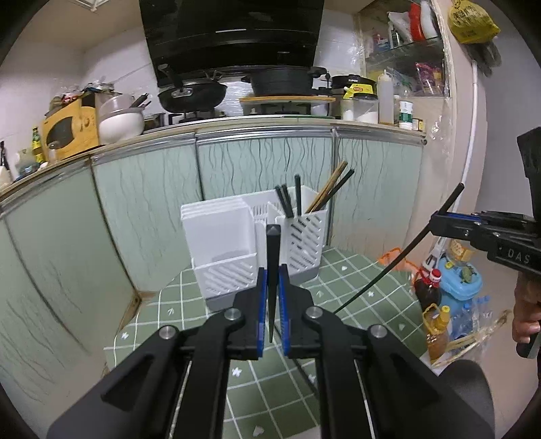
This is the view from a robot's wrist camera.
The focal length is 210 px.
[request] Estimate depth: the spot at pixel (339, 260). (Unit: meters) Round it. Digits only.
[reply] 0.48
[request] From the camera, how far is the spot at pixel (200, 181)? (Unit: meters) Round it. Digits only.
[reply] 0.65
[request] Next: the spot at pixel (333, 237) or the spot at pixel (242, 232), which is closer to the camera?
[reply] spot at pixel (242, 232)
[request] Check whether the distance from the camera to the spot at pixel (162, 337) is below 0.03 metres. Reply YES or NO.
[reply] NO.
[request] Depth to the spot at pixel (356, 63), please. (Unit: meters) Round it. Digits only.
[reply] 0.94
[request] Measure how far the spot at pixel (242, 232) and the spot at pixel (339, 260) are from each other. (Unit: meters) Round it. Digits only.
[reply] 0.28
